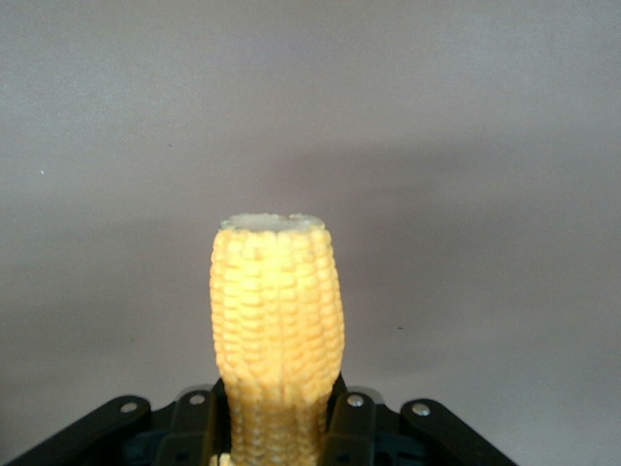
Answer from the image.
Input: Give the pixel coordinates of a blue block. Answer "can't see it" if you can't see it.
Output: can't see it
Input: Where in the image do you see the corn, and how far from the camera (in inches)? Answer "can't see it" if you can't see it.
Output: (278, 311), 5 inches
Input: How far away from the viewer does point (238, 96) sit, in inches? Just the number.
Output: 10
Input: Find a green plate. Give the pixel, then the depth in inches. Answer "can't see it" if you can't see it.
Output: can't see it
